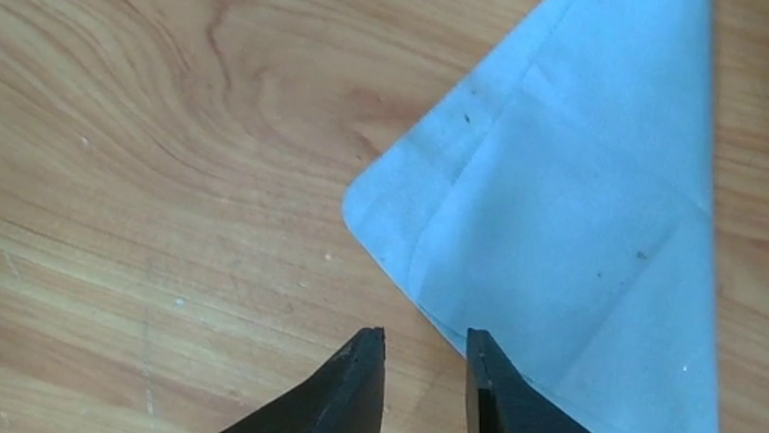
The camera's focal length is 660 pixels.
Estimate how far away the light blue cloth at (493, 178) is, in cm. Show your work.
Actual size: about 9.2 cm
Edges: (356, 180), (709, 175)
Apparent size = sqrt((709 - 356)^2 + (180 - 175)^2) = 353 px
Depth = focal length * actual size / apparent size = 660 * 9.2 / 353 = 17.2 cm
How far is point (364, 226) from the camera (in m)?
0.17
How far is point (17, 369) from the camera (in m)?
0.19
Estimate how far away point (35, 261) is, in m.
0.18
